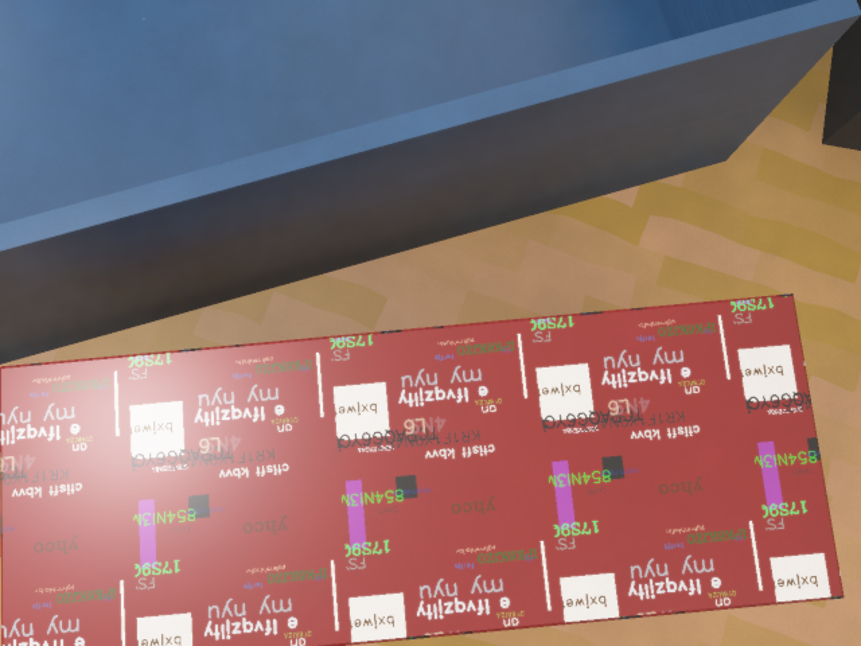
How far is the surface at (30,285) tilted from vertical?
0 deg
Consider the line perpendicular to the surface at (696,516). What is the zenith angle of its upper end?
0 deg
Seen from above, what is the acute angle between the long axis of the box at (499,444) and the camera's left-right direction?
5 deg
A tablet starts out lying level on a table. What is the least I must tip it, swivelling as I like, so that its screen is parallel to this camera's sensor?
10 deg
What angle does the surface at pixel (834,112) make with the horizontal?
90 deg
